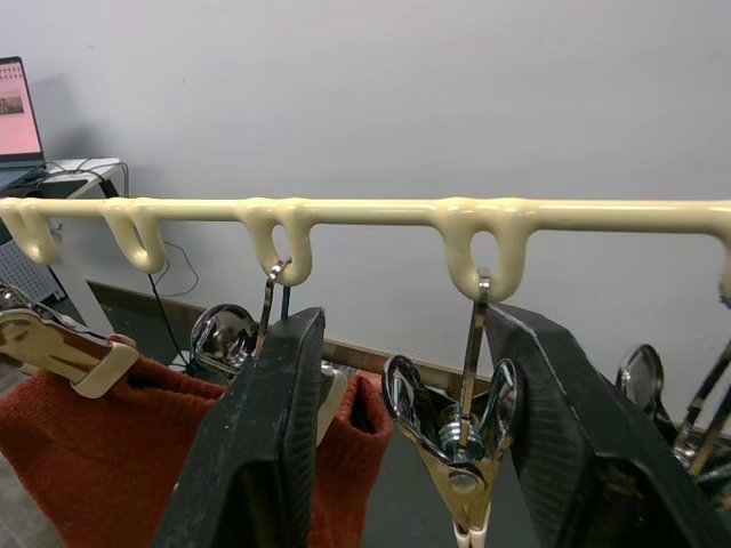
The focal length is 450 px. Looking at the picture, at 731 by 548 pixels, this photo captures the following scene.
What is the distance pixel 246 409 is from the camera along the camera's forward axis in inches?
2.55

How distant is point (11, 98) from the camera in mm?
935

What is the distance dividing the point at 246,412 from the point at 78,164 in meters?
1.10

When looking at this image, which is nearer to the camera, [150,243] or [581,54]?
[150,243]

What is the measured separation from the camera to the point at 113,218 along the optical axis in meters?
0.12

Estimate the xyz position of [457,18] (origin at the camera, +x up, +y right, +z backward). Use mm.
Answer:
(387, 138, -672)

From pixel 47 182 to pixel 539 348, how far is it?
1098 mm

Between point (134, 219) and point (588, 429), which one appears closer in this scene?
point (588, 429)

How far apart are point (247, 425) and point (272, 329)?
2.7cm

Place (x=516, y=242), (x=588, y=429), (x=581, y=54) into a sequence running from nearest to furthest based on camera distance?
(x=588, y=429) < (x=516, y=242) < (x=581, y=54)

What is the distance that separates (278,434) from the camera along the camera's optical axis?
0.06 meters

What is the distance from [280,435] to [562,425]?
4.1 cm

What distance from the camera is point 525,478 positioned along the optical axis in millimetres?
77

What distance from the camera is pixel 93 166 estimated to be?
0.94 meters

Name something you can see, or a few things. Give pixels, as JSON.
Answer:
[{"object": "clip", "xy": [458, 427]}]

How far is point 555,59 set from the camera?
25.73 inches

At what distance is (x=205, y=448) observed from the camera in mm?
61

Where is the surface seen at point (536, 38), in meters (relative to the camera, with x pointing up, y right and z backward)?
(0.346, 0.250, -0.649)
